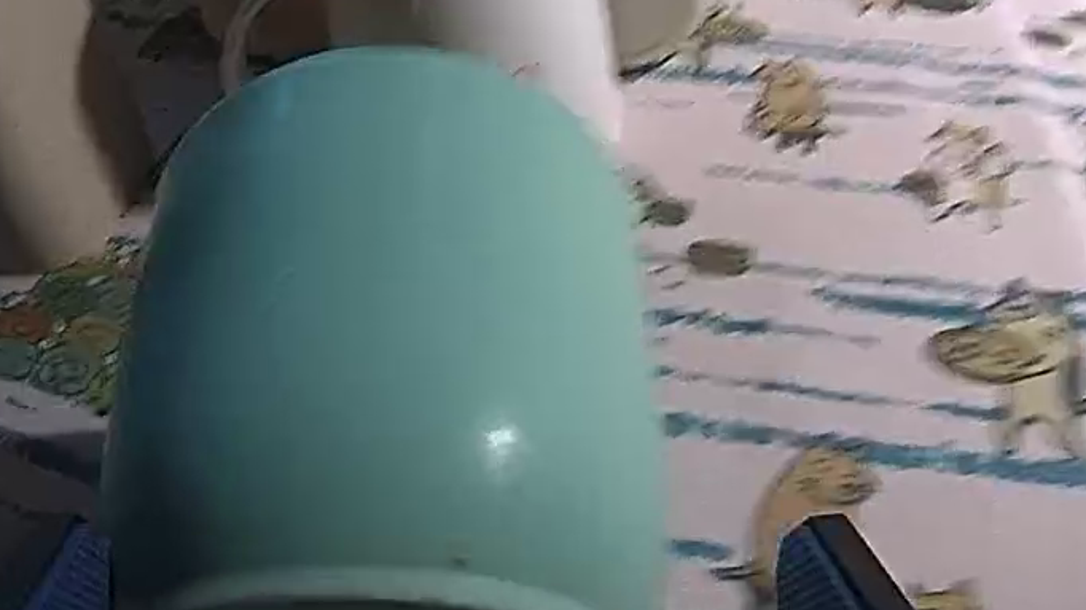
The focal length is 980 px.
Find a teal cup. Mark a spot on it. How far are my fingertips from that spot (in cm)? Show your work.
Where the fingertips would meet: pixel (455, 531), depth ≈ 12.9 cm
Teal cup: pixel (379, 475), depth ≈ 10.7 cm
Ahead = object depth - fingertip depth = 10.7 - 12.9 = -2.2 cm
Right of the fingertips ≈ -0.9 cm
Down from the fingertips ≈ -1.3 cm
Straight-line distance = √(ahead² + right² + down²) = √((-2.2)² + (-0.9)² + (-1.3)²) = 2.7 cm
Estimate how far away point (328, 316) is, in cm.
11.8
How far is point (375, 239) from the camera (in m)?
0.13
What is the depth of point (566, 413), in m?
0.12
